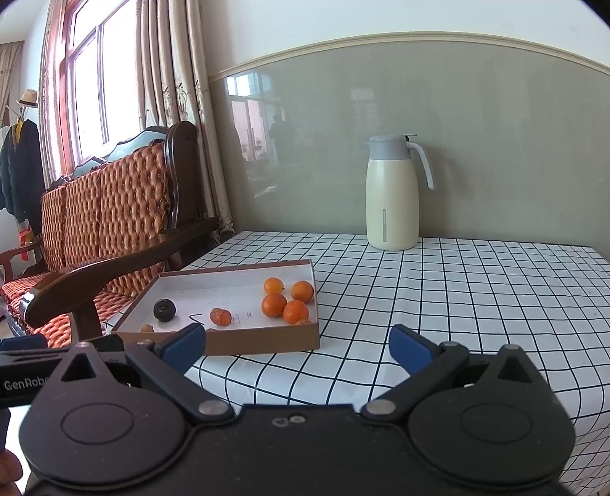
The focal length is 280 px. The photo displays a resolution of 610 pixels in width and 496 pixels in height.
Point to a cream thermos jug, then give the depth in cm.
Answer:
[392,192], 61.2 cm

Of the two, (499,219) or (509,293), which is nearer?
(509,293)

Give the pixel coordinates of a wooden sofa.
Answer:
(106, 228)

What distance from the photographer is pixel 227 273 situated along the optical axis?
57.0 centimetres

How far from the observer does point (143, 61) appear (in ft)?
2.503

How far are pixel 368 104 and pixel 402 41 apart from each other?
22.1 cm

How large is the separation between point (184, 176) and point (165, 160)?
85 mm

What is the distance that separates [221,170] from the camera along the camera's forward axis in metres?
0.907

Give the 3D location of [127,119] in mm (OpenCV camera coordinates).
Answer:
(-885, -715, 1147)

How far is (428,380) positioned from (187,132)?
3.135 feet

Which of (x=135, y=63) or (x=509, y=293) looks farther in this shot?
(x=135, y=63)

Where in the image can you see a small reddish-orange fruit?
(220, 316)

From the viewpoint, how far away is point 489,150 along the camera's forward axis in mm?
585

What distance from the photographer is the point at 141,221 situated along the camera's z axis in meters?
0.856

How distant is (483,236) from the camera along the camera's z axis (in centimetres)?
67.3

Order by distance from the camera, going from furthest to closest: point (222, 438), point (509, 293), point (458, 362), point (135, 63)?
1. point (135, 63)
2. point (509, 293)
3. point (458, 362)
4. point (222, 438)

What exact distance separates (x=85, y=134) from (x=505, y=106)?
2.201 m

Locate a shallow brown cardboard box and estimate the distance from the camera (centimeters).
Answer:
[263, 342], 37.8 centimeters

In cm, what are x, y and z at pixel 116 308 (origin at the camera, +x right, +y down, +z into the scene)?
(-64.1, 17.5, 84.5)

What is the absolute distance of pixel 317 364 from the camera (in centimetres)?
35.6

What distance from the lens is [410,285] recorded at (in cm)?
51.1

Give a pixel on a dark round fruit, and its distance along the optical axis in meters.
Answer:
[164, 309], 0.470 meters
